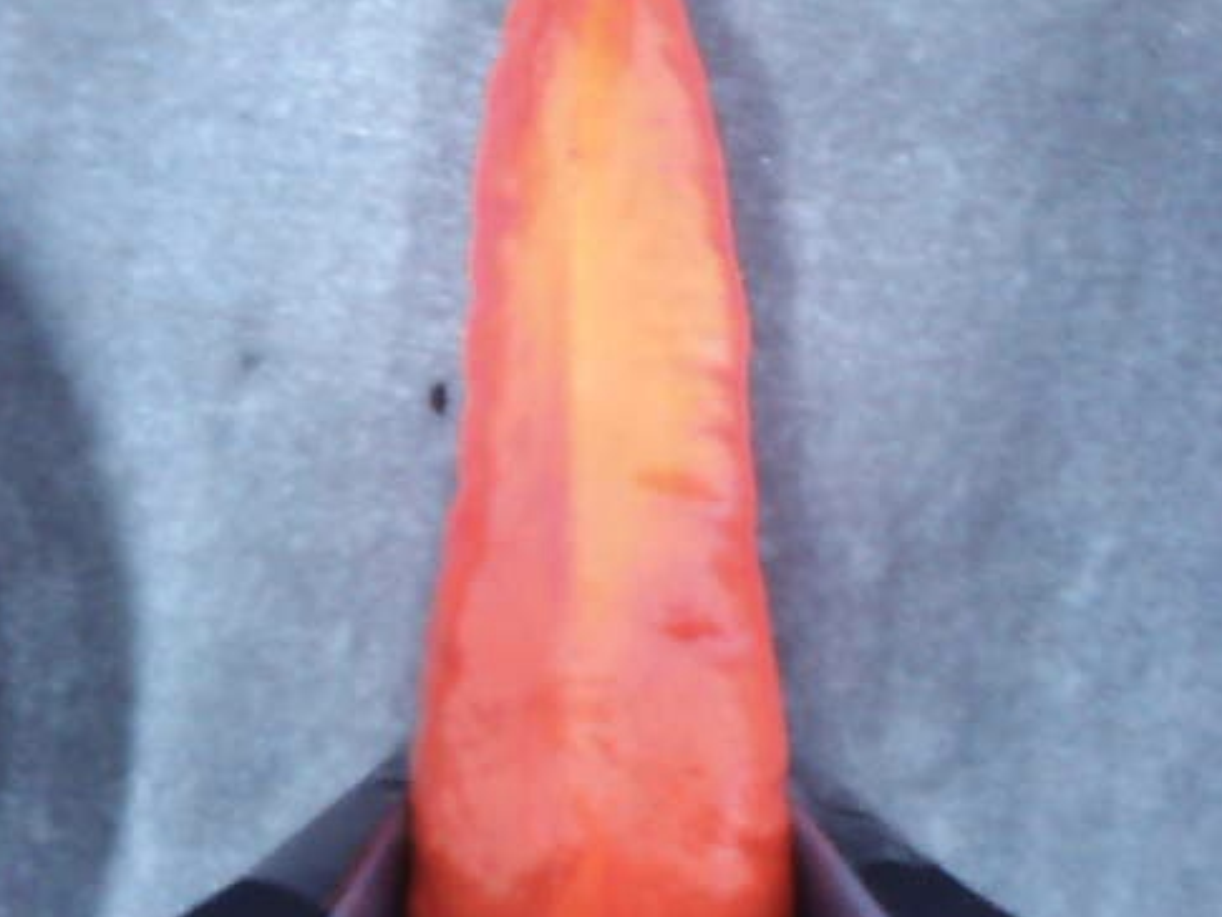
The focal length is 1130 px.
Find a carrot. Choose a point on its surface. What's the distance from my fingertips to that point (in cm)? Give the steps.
Where the fingertips would meet: pixel (595, 777), depth ≈ 13.4 cm
Carrot: pixel (603, 915), depth ≈ 9.3 cm
Ahead = object depth − fingertip depth = 9.3 − 13.4 = -4.1 cm
Right of the fingertips ≈ 0.1 cm
Down from the fingertips ≈ 0.3 cm
Straight-line distance = √(ahead² + right² + down²) = √((-4.1)² + 0.1² + 0.3²) = 4.1 cm
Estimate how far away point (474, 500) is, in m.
0.109
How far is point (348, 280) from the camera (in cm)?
14.3
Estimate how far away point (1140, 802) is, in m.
0.134
